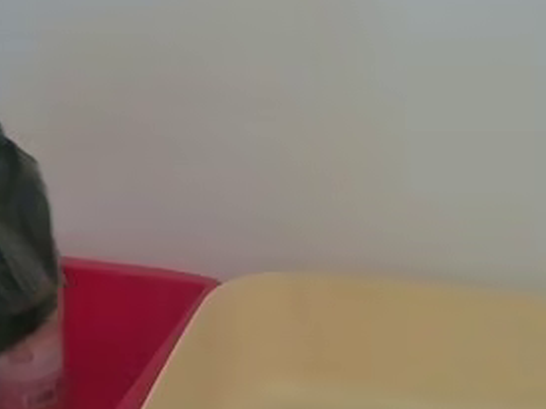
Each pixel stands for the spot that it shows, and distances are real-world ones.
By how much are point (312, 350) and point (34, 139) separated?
230 mm

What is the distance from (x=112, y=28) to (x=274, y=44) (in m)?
0.101

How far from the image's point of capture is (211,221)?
507mm

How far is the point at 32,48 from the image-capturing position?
494mm

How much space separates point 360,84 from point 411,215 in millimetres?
84

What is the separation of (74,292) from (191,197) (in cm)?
9.9

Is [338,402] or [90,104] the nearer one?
[338,402]

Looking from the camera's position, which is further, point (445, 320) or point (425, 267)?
point (425, 267)

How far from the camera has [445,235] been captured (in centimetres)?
48.3

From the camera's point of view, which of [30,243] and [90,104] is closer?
[30,243]

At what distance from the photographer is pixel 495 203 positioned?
1.552 feet

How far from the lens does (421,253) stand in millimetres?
488

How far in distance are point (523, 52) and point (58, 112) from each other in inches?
10.88

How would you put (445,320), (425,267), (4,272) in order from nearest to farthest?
(4,272), (445,320), (425,267)

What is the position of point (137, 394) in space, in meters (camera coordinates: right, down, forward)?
(-0.058, 0.082, 0.330)

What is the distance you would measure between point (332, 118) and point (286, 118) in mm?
27

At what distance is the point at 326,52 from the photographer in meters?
0.464

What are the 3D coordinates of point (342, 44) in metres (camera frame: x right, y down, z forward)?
(0.037, -0.089, 0.461)

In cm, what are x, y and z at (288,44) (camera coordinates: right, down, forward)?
(0.7, -9.1, 46.7)

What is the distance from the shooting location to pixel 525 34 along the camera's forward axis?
443 millimetres

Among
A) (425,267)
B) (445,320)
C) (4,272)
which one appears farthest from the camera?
(425,267)

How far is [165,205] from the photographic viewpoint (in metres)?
0.509

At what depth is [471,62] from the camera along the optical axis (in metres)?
0.452
